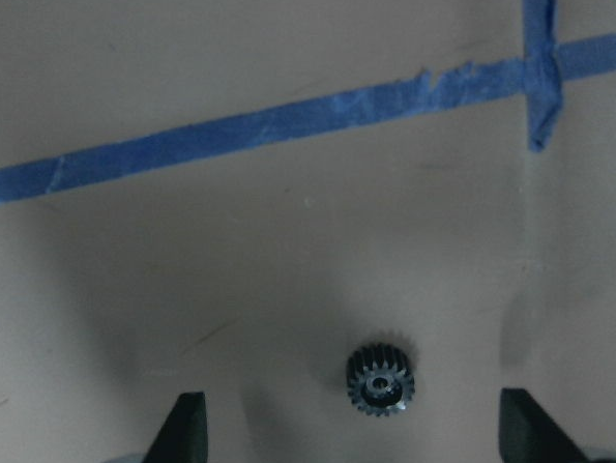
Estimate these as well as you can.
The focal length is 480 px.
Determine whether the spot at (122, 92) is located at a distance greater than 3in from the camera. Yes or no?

yes

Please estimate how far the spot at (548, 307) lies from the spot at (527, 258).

0.8in

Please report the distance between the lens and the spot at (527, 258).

6.1in

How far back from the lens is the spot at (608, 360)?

6.7in

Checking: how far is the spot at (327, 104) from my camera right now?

5.5in

